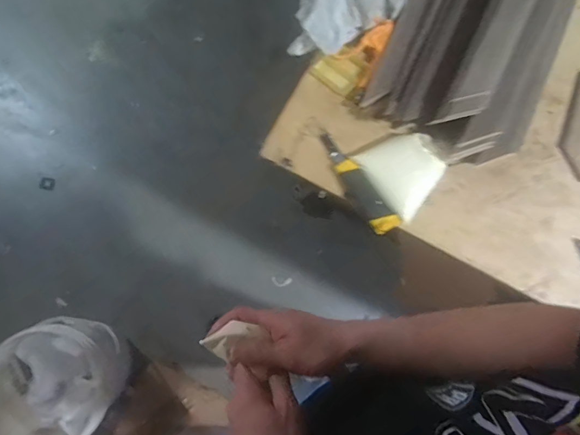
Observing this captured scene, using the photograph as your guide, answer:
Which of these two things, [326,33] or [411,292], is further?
[411,292]

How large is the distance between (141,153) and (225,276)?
0.564m

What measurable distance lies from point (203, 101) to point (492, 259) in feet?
4.005

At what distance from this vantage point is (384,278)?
4.362ft

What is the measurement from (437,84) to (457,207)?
19.5cm

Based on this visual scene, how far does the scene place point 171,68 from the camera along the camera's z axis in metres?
1.596

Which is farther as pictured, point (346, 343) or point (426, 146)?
point (426, 146)

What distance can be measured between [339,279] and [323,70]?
2.736 feet

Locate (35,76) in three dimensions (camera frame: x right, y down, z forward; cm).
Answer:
(-105.4, -58.5, 153.6)

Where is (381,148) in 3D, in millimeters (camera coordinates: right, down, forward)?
(139, -109, 645)

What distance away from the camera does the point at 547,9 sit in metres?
0.692

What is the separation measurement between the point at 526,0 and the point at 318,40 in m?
0.310

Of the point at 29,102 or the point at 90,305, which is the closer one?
the point at 90,305

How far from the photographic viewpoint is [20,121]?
4.787 feet

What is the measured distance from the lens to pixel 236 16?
61.89 inches

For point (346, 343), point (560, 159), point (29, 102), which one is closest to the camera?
point (346, 343)

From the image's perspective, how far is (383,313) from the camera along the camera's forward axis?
1341mm

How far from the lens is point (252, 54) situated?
1.571m

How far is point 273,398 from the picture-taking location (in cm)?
41.1

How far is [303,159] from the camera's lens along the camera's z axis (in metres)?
0.659

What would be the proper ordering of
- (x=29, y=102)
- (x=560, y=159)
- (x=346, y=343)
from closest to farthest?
(x=346, y=343)
(x=560, y=159)
(x=29, y=102)

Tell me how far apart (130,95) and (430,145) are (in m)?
1.320

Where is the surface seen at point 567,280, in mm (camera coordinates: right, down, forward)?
(415, 92, 674)
